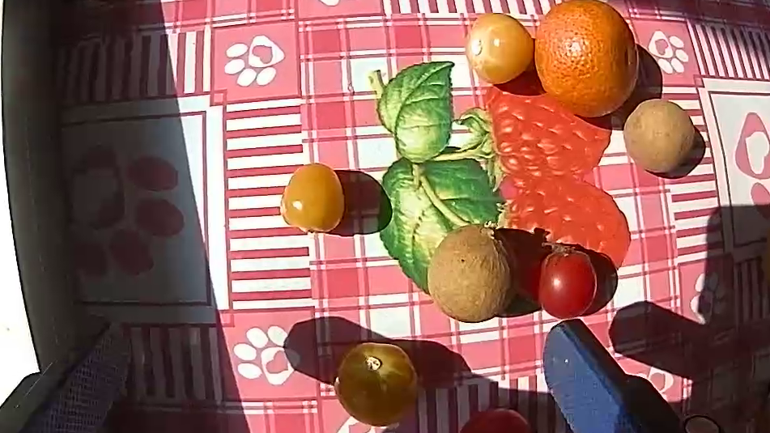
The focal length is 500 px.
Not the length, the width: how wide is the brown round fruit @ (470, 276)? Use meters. 0.022 meters or so.
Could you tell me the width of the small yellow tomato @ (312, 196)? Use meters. The small yellow tomato @ (312, 196): about 0.017 meters.
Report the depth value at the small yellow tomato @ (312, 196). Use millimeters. Maybe 137 millimeters.
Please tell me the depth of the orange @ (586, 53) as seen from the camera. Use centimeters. Its depth is about 12.6 centimeters.
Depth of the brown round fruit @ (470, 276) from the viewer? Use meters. About 0.122 meters.
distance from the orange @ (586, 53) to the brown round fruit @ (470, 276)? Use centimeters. 7.1 centimeters or so.
